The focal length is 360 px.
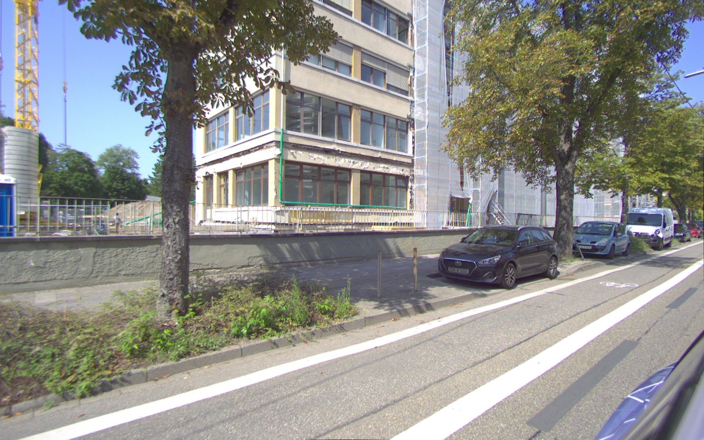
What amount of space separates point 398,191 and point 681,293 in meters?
20.2

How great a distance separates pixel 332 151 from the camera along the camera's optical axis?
23.2 meters

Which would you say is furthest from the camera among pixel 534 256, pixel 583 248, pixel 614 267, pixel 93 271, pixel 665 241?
pixel 665 241

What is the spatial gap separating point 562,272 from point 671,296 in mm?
3928

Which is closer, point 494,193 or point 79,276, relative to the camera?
point 79,276

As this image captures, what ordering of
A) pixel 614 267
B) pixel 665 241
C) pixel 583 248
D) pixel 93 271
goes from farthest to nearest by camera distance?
pixel 665 241 > pixel 583 248 > pixel 614 267 > pixel 93 271

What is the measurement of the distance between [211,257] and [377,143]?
19.8 m

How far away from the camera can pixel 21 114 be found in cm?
2513

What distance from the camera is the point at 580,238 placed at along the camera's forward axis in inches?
626

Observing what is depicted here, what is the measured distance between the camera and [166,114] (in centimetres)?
469

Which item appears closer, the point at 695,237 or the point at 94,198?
the point at 94,198

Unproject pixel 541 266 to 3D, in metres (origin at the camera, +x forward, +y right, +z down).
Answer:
(9.83, 5.24, 1.31)

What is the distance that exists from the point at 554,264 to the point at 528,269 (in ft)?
5.22

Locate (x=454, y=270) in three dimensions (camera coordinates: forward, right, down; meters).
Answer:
(9.02, 2.67, 1.31)

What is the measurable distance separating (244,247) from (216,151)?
761 inches

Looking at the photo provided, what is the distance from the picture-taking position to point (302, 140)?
2144 cm

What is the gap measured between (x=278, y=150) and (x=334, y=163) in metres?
4.05

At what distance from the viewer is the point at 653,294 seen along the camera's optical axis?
749 centimetres

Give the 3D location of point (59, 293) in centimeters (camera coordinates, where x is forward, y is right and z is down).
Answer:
(663, -524, 136)

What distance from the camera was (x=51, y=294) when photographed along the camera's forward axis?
258 inches

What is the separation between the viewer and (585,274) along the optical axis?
11.0 meters

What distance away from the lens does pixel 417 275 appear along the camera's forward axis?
938cm
